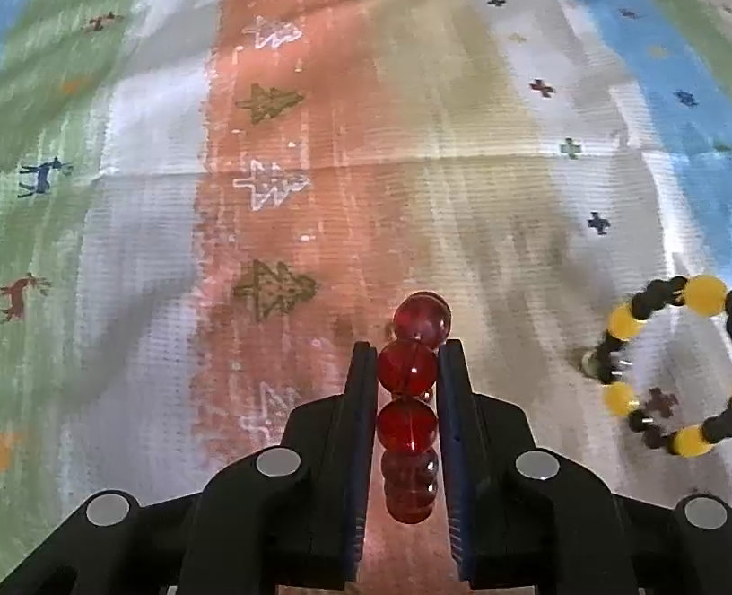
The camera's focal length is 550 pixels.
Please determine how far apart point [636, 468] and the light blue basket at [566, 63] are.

I can't tell, because I don't see any light blue basket.

Does point [43, 287] or point [40, 472] sit farther from the camera?

point [43, 287]

Find a striped cloth. Give the pixel, then the depth in mm.

[37, 262], 258 mm

Calculate the distance from point [316, 178] to point [43, 27].

274 mm

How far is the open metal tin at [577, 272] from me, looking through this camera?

This photo doesn't show any open metal tin.

